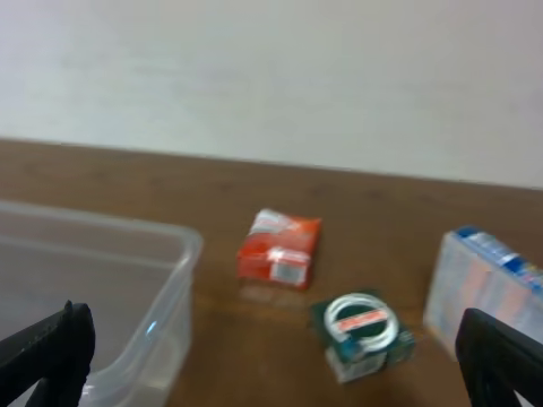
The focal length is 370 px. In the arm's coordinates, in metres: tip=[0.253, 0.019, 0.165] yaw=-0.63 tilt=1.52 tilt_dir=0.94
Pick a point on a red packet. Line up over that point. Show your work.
Red packet: at (278, 248)
Going straight down, the gripper lands: below the picture
Offset right in the picture ≈ 0.003 m
Offset up in the picture ≈ 0.231 m
Picture right, in the arm's axes = (cos(yaw), sin(yaw)) = (cos(-0.63), sin(-0.63)) = (0.808, -0.589)
Picture up, in the arm's axes = (-sin(yaw), cos(yaw)) = (0.589, 0.808)
Move = offset right · picture right + offset up · picture up = 0.003 · (0.808, -0.589) + 0.231 · (0.589, 0.808) = (0.138, 0.185) m
Goal = tip + move = (0.253, 0.019) + (0.138, 0.185) = (0.391, 0.204) m
Length of the move = √(0.138² + 0.185²) = 0.231 m
Lined up to begin with (within 0.02 m)? 0.231 ≥ 0.02, so no
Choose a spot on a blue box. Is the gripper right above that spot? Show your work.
Blue box: at (527, 299)
Going straight down, the gripper lands: below the picture
Offset right in the picture ≈ 0.158 m
Offset up in the picture ≈ 0.108 m
Picture right, in the arm's axes = (cos(yaw), sin(yaw)) = (cos(-0.63), sin(-0.63)) = (0.808, -0.589)
Picture up, in the arm's axes = (-sin(yaw), cos(yaw)) = (0.589, 0.808)
Move = offset right · picture right + offset up · picture up = 0.158 · (0.808, -0.589) + 0.108 · (0.589, 0.808) = (0.191, -0.006) m
Goal = tip + move = (0.253, 0.019) + (0.191, -0.006) = (0.444, 0.013) m
Length of the move = √(0.191² + (-0.006)²) = 0.191 m
Lined up (within 0.02 m)? 0.191 ≥ 0.02, so no
